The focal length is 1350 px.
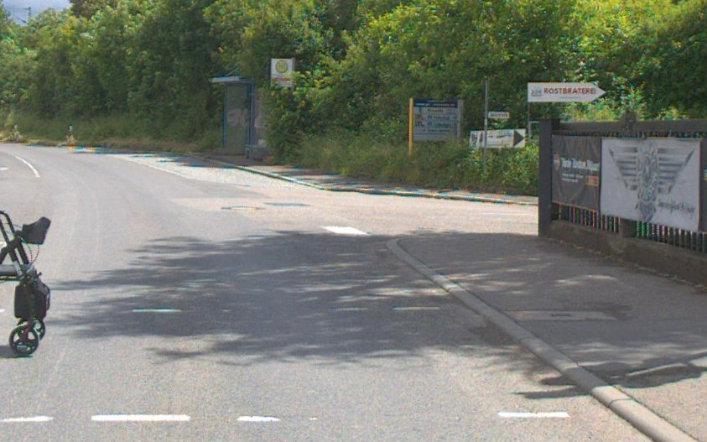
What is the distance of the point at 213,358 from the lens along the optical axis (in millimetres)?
8625

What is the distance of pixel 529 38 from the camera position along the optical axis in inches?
1457

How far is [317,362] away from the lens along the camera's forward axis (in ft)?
28.3

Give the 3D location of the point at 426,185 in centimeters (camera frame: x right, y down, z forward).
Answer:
(184, -86, 3451)

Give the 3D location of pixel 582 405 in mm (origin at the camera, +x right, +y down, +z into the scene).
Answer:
(1216, 931, 7406)

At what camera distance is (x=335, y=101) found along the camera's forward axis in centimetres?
4326

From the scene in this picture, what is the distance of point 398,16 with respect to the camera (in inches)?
1449

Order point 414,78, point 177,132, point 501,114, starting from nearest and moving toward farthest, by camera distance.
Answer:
point 501,114, point 414,78, point 177,132

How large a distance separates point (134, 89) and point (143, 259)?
59506 mm

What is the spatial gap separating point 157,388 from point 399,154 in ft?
94.6

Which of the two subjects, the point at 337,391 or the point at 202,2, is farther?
the point at 202,2

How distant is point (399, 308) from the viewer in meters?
10.9

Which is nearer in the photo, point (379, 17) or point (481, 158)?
point (481, 158)

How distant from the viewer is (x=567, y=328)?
9747 millimetres

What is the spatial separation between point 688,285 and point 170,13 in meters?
52.7

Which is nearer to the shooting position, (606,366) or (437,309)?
(606,366)

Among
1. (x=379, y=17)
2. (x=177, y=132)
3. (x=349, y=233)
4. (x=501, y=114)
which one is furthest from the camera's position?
(x=177, y=132)

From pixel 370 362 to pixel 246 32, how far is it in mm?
49504

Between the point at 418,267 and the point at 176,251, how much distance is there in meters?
3.23

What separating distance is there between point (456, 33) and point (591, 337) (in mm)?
28637

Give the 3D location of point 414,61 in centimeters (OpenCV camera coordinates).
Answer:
(187, -465, 4141)

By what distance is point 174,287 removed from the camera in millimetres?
12245

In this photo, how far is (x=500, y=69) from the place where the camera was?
36.6m
